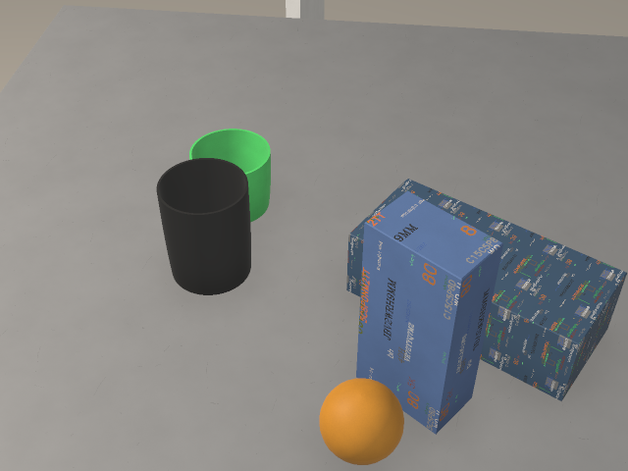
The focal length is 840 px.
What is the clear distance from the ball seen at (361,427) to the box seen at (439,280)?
approx. 0.017 meters

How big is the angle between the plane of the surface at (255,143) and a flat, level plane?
approx. 89°

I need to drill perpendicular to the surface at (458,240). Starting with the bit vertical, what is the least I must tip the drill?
approx. 0°

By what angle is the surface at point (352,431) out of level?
approx. 51°

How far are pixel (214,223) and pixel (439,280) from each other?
approx. 0.238 meters

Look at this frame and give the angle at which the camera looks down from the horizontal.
approx. 42°

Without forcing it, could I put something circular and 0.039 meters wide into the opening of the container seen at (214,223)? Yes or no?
yes

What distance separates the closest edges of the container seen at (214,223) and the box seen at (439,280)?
approx. 0.152 meters

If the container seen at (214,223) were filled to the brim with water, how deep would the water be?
approx. 0.100 meters

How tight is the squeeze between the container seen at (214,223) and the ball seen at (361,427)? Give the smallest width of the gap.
approx. 0.174 meters

